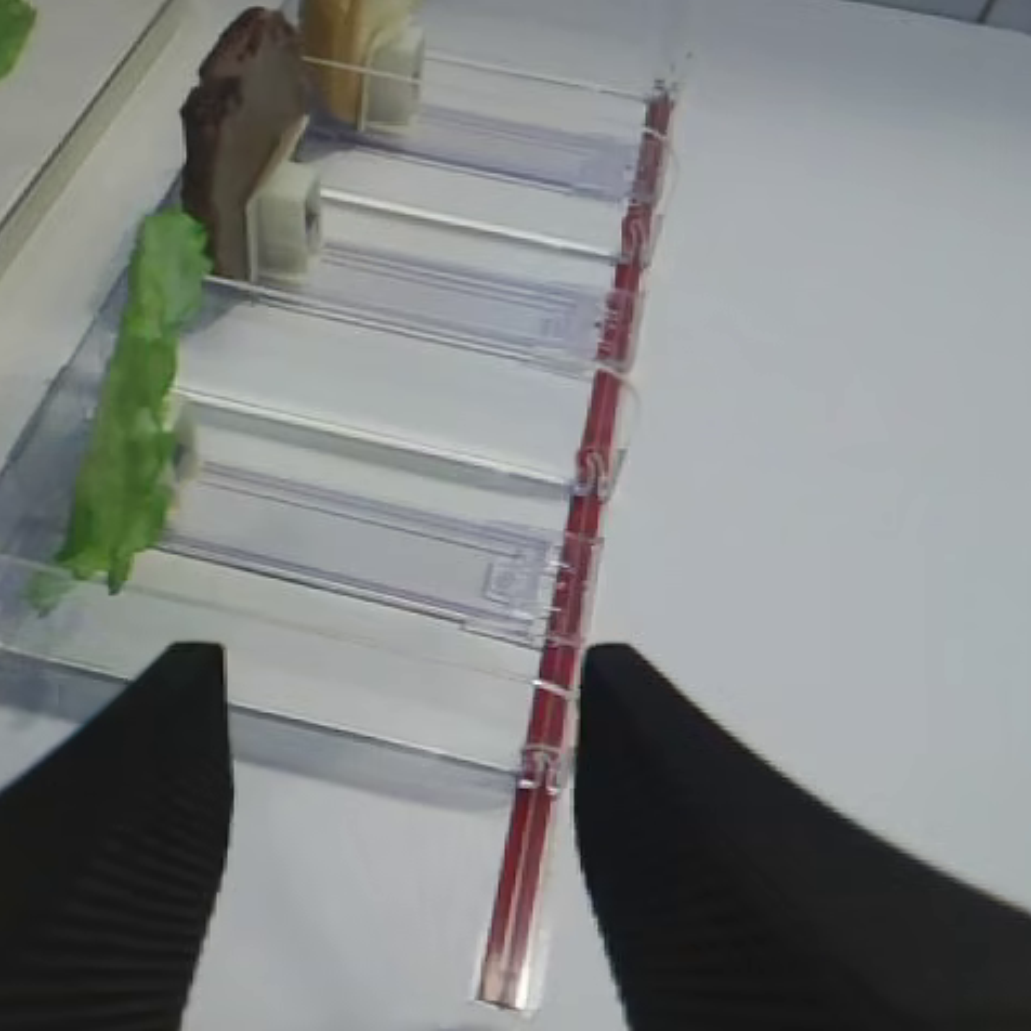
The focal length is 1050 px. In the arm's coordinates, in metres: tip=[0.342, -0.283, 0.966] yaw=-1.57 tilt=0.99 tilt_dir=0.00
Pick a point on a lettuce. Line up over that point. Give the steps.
Lettuce: at (137, 425)
Where the gripper would land: (395, 982)
Offset right in the picture ≈ -0.062 m
Offset up in the picture ≈ 0.102 m
Picture right, in the arm's axes = (cos(yaw), sin(yaw)) = (cos(-1.57), sin(-1.57)) = (0.001, -1.000)
Picture up, in the arm's axes = (-sin(yaw), cos(yaw)) = (1.000, 0.001)
Move = offset right × picture right + offset up × picture up = -0.062 × (0.001, -1.000) + 0.102 × (1.000, 0.001) = (0.102, 0.062) m
Target = tip + move = (0.342, -0.283) + (0.102, 0.062) = (0.444, -0.221) m
Length of the move = √(0.102² + 0.062²) = 0.119 m
Lined up before moving (within 0.02 m)? 0.119 ≥ 0.02, so no
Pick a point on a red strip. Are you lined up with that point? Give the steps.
Red strip: at (592, 512)
Where the gripper would land: (395, 982)
Offset right in the picture ≈ 0.064 m
Offset up in the picture ≈ 0.145 m
Picture right, in the arm's axes = (cos(yaw), sin(yaw)) = (cos(-1.57), sin(-1.57)) = (0.001, -1.000)
Picture up, in the arm's axes = (-sin(yaw), cos(yaw)) = (1.000, 0.001)
Move = offset right × picture right + offset up × picture up = 0.064 × (0.001, -1.000) + 0.145 × (1.000, 0.001) = (0.145, -0.064) m
Target = tip + move = (0.342, -0.283) + (0.145, -0.064) = (0.487, -0.347) m
Length of the move = √(0.145² + (-0.064)²) = 0.158 m
Lined up (within 0.02 m)? 0.158 ≥ 0.02, so no
